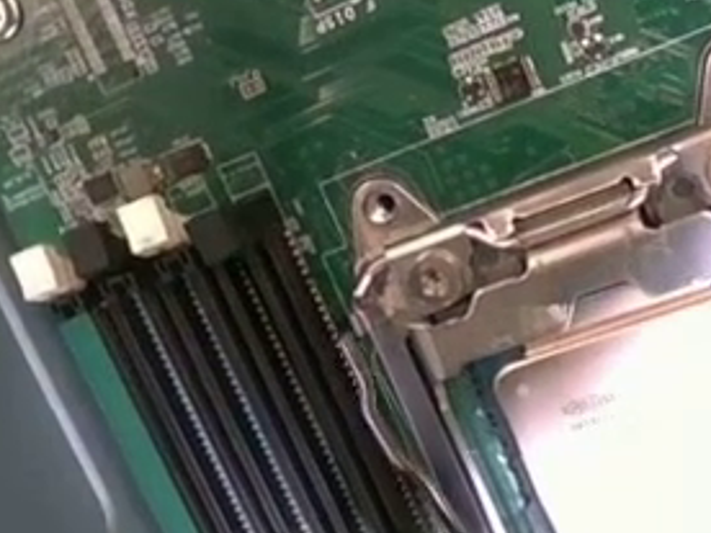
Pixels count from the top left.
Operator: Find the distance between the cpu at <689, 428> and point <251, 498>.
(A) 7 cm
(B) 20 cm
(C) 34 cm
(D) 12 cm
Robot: A
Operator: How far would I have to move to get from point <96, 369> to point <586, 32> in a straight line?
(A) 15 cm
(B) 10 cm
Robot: B
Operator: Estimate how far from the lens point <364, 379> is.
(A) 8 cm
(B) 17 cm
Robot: B
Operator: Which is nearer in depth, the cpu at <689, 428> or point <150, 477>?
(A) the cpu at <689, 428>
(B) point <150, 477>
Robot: A
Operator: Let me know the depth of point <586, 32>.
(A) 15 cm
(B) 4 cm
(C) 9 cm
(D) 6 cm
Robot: A
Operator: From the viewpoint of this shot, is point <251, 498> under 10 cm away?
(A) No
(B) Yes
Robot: A
